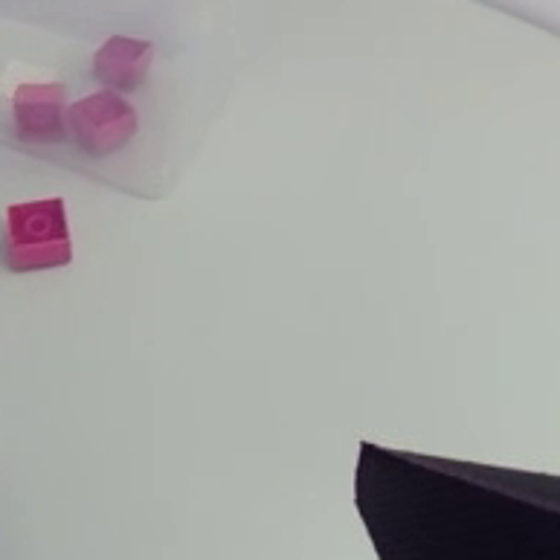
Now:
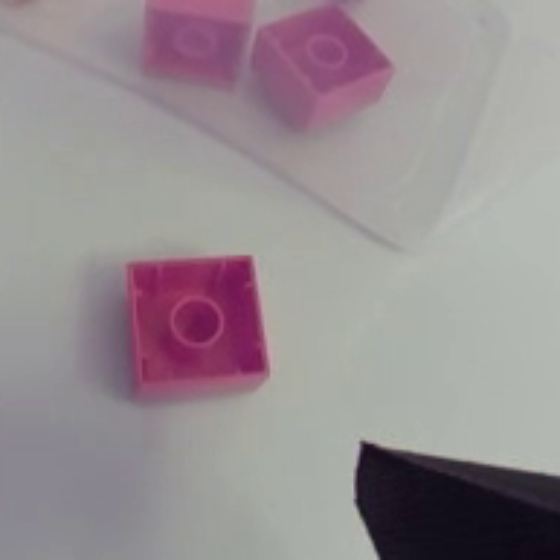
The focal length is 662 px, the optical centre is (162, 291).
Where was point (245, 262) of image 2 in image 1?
[60, 199]
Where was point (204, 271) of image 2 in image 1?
[43, 206]
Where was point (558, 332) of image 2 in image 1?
[251, 223]
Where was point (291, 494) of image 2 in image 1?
[96, 303]
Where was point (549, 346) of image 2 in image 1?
[245, 230]
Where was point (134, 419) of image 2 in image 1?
[19, 279]
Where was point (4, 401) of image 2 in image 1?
out of view
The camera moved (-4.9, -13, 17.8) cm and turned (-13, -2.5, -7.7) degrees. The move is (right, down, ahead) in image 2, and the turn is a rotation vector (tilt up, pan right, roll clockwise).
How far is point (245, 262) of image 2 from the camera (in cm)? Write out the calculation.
In image 1: (60, 199)
Lens distortion: small
Without the rotation = (60, 199) rotated by (13, 2.5, 7.7) degrees = (108, 27)
Parallax in y = 27 − 262 = -235 px
Pixels from centre = 27 − 291 = -264 px
Depth = (focal length × move down − pixels from centre × move ahead) ÷ parallax = (662 × (-13) − (-264) × 17.8) ÷ (-235) = (-8606 − (-4699.2)) ÷ (-235) = -3906.8 ÷ (-235) = 16.6 cm
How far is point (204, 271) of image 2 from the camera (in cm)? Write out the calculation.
In image 1: (43, 206)
Lens distortion: small
Without the rotation = (43, 206) rotated by (13, 2.5, 7.7) degrees = (90, 33)
Parallax in y = 33 − 271 = -238 px
Pixels from centre = 33 − 291 = -258 px
Depth = (focal length × move down − pixels from centre × move ahead) ÷ parallax = (662 × (-13) − (-258) × 17.8) ÷ (-238) = (-8606 − (-4592.4)) ÷ (-238) = -4013.6 ÷ (-238) = 16.9 cm
